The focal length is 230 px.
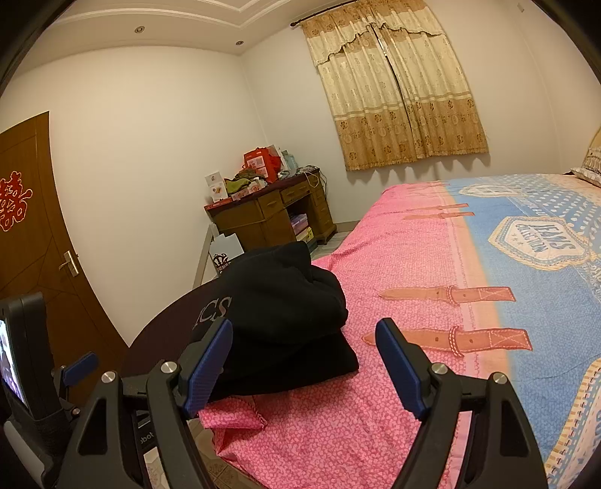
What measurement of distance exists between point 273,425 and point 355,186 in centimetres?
233.9

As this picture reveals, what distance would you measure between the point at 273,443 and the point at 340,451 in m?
0.083

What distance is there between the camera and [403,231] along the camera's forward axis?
0.684 m

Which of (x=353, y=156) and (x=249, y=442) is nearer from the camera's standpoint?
(x=249, y=442)

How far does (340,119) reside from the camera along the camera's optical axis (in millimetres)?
1984

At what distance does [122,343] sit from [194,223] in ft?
3.406

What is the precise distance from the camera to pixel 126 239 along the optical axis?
116.7cm

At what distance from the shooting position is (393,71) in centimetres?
151.3

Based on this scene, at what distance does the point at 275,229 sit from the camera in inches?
69.04

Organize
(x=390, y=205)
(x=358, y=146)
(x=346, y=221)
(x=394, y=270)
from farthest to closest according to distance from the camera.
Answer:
(x=346, y=221), (x=358, y=146), (x=390, y=205), (x=394, y=270)

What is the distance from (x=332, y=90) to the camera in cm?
185.6

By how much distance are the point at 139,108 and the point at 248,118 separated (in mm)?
1238

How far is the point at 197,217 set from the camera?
1670 mm

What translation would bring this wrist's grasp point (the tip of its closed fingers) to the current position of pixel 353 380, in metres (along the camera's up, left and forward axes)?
(-0.125, -0.064, 0.149)

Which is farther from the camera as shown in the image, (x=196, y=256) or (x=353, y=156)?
(x=353, y=156)

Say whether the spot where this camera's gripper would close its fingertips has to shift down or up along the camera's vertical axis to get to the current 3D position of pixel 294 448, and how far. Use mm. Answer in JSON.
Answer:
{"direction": "down", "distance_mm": 185}

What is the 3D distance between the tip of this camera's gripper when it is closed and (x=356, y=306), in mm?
318

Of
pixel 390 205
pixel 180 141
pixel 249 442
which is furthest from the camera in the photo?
pixel 180 141

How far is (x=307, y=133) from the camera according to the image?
2.234 m

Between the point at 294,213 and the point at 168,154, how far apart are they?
1303 mm

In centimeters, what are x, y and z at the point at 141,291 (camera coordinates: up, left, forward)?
(-20.9, 107.3, 124.1)

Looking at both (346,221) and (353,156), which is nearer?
(353,156)

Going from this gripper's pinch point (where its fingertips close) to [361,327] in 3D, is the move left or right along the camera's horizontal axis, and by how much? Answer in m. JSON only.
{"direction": "right", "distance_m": 0.094}

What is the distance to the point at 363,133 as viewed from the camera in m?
1.957

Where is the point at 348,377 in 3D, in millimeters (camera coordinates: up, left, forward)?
(-161, -60, 284)

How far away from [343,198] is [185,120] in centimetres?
175.9

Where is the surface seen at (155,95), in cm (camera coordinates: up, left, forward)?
(134.5, 121.9, 124.1)
